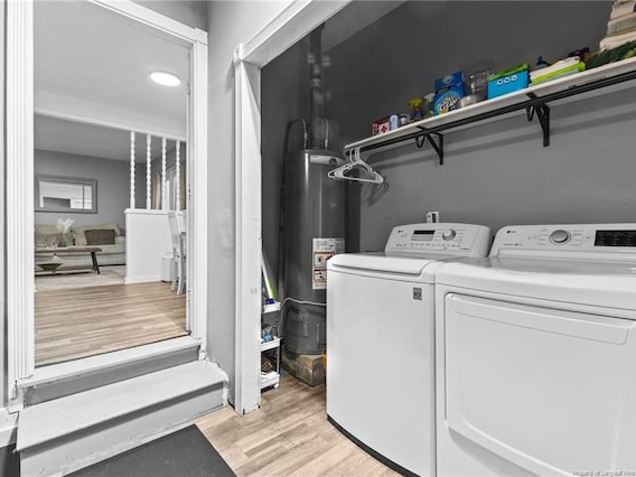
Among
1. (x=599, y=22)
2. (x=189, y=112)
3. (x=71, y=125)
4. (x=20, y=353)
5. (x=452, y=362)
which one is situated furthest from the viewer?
(x=71, y=125)

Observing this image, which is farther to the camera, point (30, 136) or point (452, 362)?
point (30, 136)

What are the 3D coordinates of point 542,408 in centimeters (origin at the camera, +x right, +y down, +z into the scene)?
(62, 47, 84)

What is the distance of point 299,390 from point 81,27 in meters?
3.29

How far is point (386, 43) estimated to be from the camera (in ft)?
7.37

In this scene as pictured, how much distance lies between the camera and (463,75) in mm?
1678

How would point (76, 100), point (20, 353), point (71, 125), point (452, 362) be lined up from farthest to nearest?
point (71, 125) > point (76, 100) > point (20, 353) > point (452, 362)

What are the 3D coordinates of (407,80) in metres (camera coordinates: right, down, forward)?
(0.60, -1.07, 2.09)

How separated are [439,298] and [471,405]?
1.14 ft

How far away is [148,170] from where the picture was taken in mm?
5597

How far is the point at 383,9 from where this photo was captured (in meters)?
2.20

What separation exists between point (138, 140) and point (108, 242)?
2.36m

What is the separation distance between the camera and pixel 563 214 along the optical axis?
4.48 feet

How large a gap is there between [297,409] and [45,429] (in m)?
1.08

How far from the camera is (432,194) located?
75.1 inches

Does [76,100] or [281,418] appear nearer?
[281,418]

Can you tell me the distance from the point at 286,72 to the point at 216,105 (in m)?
0.74

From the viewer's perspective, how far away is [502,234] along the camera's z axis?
4.71ft

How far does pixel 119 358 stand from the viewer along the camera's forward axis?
176cm

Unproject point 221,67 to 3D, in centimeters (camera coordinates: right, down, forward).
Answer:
(-57, -101, 189)

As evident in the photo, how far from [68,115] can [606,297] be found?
5.51 m

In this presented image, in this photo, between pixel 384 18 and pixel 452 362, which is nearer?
pixel 452 362

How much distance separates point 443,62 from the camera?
1877 mm
